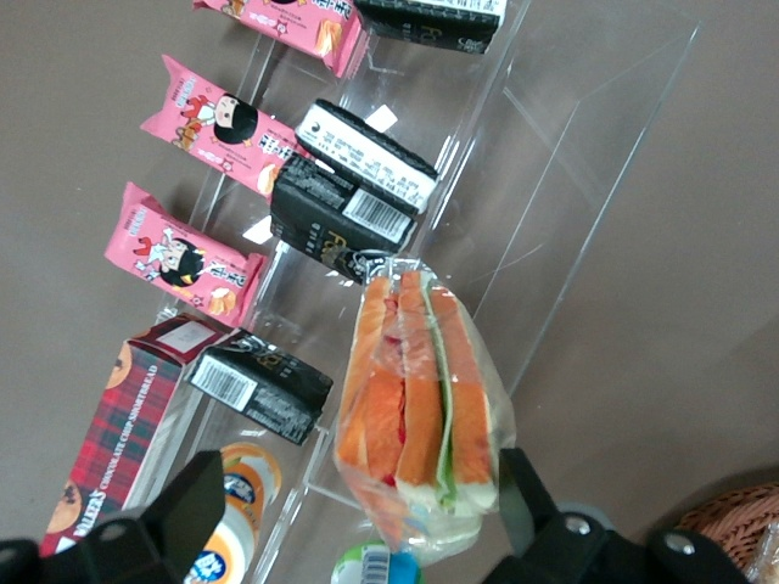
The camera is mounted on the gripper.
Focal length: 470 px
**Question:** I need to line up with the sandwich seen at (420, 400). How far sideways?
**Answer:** Maybe 1.8 centimetres to the right.

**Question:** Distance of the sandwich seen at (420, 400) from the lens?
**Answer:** About 15.2 centimetres from the camera.

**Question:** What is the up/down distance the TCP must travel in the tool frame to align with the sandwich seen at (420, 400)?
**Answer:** Move 1.9 centimetres up.

